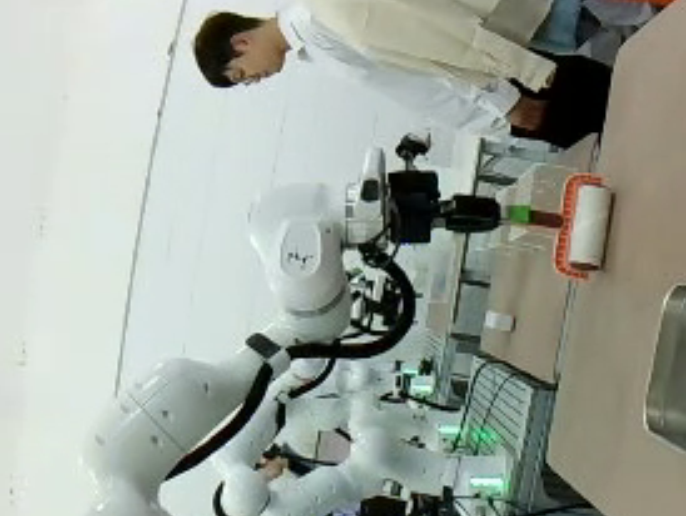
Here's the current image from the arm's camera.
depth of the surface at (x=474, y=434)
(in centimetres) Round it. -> 269 centimetres
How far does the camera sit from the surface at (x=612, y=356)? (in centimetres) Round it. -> 100 centimetres
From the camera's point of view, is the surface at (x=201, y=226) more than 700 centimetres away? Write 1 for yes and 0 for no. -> 0
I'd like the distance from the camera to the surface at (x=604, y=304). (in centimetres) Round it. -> 107 centimetres
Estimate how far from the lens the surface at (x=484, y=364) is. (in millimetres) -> 2838 millimetres
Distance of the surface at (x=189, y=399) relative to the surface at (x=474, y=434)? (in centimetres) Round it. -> 180 centimetres
